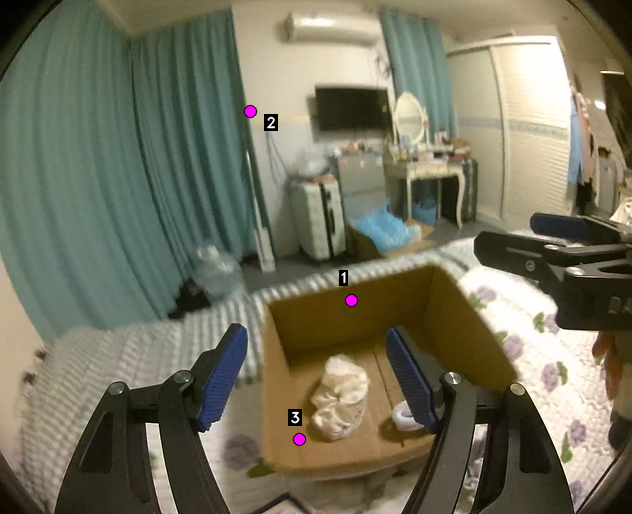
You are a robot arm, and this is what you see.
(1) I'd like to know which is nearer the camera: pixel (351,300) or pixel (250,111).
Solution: Pixel (351,300).
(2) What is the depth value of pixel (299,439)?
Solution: Around 227 mm.
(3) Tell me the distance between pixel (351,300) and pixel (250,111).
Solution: Around 1915 mm.
